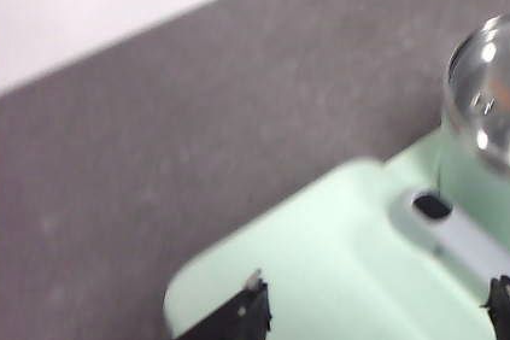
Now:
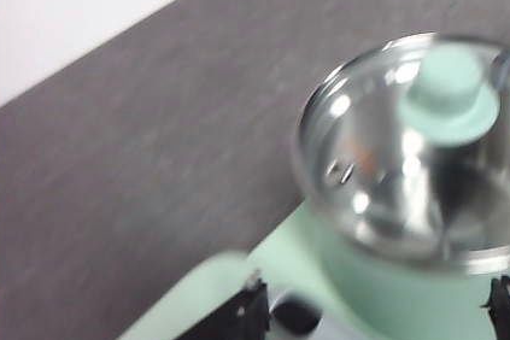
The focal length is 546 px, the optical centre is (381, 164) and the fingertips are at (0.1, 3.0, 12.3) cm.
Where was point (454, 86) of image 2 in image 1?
out of view
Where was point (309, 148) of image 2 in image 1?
[455, 82]
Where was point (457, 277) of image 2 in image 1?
out of view
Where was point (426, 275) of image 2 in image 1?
out of view
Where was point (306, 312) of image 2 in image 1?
[442, 204]
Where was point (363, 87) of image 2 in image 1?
[508, 42]
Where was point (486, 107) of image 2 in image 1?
out of view
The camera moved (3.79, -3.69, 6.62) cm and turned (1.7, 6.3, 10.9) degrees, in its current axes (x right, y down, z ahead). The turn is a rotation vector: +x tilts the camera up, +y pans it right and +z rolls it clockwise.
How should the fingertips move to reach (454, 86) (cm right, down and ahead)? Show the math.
In image 1: out of view, so can't triangulate
Estimated depth ~ 24.8 cm
Right of the camera = (x - centre x) * depth / focal length = (454 - 381) * 24.8 / 546 = 3.3 cm
Down from the camera = (y - centre y) * depth / focal length = (86 - 164) * 24.8 / 546 = -3.5 cm
From the fingertips = (right, down, depth) - fingertips = (3.3, -3.5, 24.8) - (0.1, 3.0, 12.3) = (3.2, -6.5, 12.5) cm
Is that point where the fingertips would close? no
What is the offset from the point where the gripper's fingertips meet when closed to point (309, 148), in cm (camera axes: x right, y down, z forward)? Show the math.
In image 1: (455, 82)
Lens distortion: small
Without the rotation = (455, 82) rotated by (-1.7, -6.3, -10.9) degrees = (380, 92)
Shift in x = 380 - 309 = 71 px
Pixels from centre = 380 - 381 = -1 px
Depth = (focal length * move right - pixels from centre * move ahead) / shift = (546 * 3.79 - (-1) * 6.62) / 71 = (2069.34 - (-6.62)) / 71 = 2075.96 / 71 = 29.2 cm
Right of the camera = (x - centre x) * depth / focal length = (309 - 381) * 29.2 / 546 = -3.9 cm
Down from the camera = (y - centre y) * depth / focal length = (148 - 164) * 29.2 / 546 = -0.9 cm
From the fingertips = (right, down, depth) - fingertips = (-3.9, -0.9, 29.2) - (0.1, 3.0, 12.3) = (-4.0, -3.9, 16.9) cm
Is that point where the fingertips would close? no
